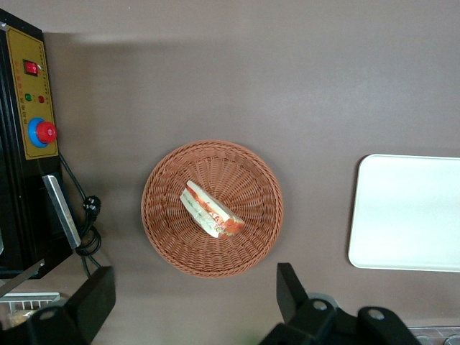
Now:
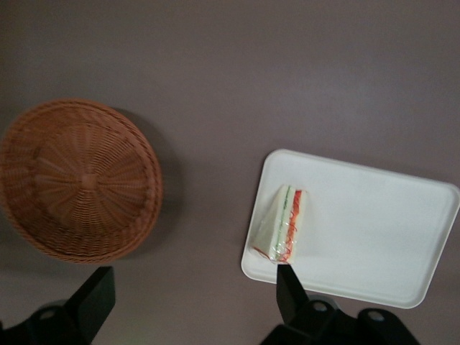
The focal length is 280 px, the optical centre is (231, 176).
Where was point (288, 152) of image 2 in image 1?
[378, 155]
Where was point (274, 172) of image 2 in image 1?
[368, 173]
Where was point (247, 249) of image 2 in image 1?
[352, 243]
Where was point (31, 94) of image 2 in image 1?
[155, 142]
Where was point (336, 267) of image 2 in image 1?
[431, 246]
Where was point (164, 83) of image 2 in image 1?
[266, 115]
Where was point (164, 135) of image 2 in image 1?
[271, 157]
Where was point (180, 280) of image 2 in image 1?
hidden
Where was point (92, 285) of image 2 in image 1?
on the gripper
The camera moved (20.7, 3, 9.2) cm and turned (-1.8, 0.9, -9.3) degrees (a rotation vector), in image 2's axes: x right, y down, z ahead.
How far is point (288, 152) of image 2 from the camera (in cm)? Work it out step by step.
Match in image 1: (378, 155)
Lens distortion: small
Without the rotation = (378, 155) rotated by (1.8, -0.9, 9.3) degrees = (375, 170)
Parallax in x = 375 - 288 = 87 px
Pixels from centre = 375 - 231 = 144 px
Depth = (focal length * move right - pixels from centre * move ahead) / parallax = (280 * 20.7 - 144 * 9.2) / 87 = (5796 - 1324.8) / 87 = 4471.2 / 87 = 51.4 cm
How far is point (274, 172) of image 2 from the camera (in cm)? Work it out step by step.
Match in image 1: (368, 173)
Lens distortion: small
Without the rotation = (368, 173) rotated by (1.8, -0.9, 9.3) degrees = (362, 186)
Parallax in x = 362 - 274 = 88 px
Pixels from centre = 362 - 231 = 131 px
Depth = (focal length * move right - pixels from centre * move ahead) / parallax = (280 * 20.7 - 131 * 9.2) / 88 = (5796 - 1205.2) / 88 = 4590.8 / 88 = 52.2 cm
